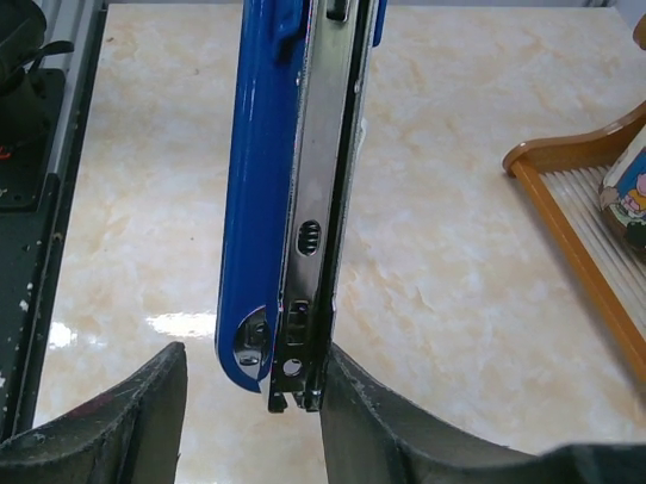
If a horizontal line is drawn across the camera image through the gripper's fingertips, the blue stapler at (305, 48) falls above it.
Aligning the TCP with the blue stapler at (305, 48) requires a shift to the right.
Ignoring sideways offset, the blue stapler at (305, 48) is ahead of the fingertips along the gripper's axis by 29 mm.
